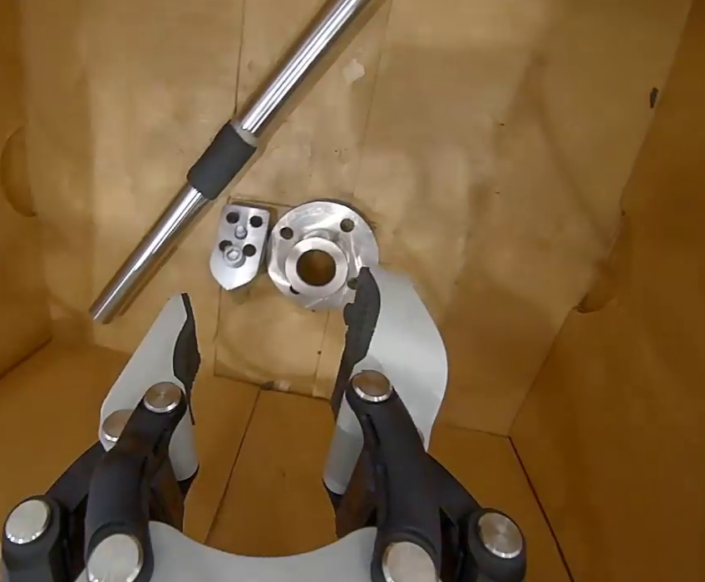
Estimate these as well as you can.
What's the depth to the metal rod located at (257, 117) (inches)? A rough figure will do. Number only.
7
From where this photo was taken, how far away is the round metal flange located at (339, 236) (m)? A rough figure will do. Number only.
0.19
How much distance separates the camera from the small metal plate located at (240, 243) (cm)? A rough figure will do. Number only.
19
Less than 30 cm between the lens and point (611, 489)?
yes
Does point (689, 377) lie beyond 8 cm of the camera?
yes
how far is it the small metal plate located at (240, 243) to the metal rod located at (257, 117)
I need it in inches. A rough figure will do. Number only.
2
